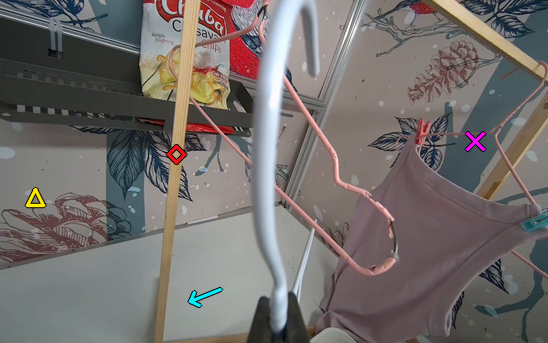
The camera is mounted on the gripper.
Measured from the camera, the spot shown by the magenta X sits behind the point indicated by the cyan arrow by 0.095m.
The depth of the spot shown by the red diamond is 0.238m.
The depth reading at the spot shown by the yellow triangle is 0.451m.
